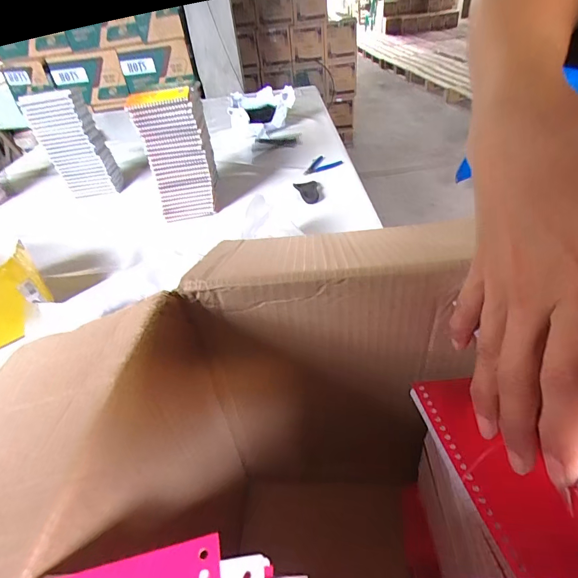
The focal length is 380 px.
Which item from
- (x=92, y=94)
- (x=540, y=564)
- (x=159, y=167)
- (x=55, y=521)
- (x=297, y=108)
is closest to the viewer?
(x=55, y=521)

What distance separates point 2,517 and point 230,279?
0.520ft

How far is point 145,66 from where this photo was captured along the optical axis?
2104 mm

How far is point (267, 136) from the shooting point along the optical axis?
1301mm

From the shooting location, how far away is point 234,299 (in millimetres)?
257

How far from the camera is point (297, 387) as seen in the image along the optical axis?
33.0cm

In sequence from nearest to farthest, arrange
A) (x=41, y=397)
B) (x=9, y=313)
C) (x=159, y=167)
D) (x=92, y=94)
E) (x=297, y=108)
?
(x=41, y=397)
(x=9, y=313)
(x=159, y=167)
(x=297, y=108)
(x=92, y=94)

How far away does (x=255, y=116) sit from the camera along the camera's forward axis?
4.256 feet

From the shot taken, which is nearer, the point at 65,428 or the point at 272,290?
the point at 65,428

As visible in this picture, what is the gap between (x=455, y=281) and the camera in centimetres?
24.4

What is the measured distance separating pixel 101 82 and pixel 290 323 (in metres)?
2.462

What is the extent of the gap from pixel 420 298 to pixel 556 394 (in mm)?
114

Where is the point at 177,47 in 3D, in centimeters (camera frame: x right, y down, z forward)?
(-61.7, -133.1, 202.5)

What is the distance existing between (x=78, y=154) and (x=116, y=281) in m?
0.657

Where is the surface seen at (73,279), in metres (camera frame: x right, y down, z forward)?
(-0.439, -0.021, 0.760)

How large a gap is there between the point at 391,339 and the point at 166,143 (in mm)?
723

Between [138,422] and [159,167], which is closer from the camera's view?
[138,422]

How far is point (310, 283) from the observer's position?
0.247 metres

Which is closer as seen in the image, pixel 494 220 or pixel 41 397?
pixel 494 220

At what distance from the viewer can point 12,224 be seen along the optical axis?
102.1cm

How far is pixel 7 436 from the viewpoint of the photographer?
0.657 feet

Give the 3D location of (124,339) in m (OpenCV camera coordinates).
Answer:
(-0.097, 0.030, 0.222)

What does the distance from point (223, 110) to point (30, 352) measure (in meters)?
1.541
